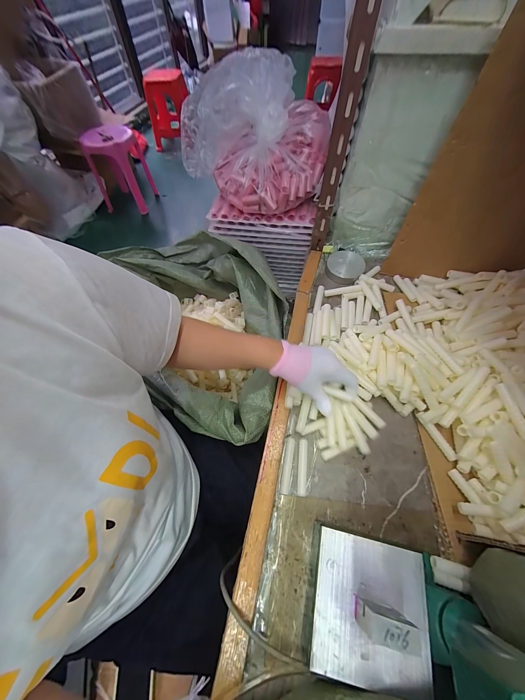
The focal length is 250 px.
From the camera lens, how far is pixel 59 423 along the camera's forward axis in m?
0.18

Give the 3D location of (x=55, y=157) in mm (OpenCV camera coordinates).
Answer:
(-1479, -1379, 1762)

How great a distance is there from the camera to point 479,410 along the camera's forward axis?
368 mm

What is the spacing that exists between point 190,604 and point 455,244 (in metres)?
0.81

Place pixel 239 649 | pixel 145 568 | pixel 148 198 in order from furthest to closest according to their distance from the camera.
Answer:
pixel 148 198 > pixel 145 568 > pixel 239 649

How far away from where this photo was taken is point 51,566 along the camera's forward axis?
181mm

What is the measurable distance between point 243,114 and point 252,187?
179mm

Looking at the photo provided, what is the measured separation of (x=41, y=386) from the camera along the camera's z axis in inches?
6.60

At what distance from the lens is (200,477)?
43.4 cm

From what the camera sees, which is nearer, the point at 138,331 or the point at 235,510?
the point at 138,331

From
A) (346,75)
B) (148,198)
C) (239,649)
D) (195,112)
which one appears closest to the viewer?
(239,649)

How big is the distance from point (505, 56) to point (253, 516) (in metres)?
0.65

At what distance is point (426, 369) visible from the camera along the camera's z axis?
0.41 meters

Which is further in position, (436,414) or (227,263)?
(227,263)

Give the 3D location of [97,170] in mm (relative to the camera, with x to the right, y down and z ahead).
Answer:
(-1144, -1246, 1708)

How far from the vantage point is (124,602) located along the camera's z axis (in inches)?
12.25

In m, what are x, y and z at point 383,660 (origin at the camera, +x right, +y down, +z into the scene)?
(0.122, 0.315, 0.250)

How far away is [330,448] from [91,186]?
2.48 m

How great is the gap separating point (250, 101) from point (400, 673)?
968mm

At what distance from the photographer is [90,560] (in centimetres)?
20.7

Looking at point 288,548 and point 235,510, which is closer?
point 288,548

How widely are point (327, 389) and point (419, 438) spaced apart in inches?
6.83

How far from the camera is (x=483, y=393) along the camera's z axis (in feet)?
1.25
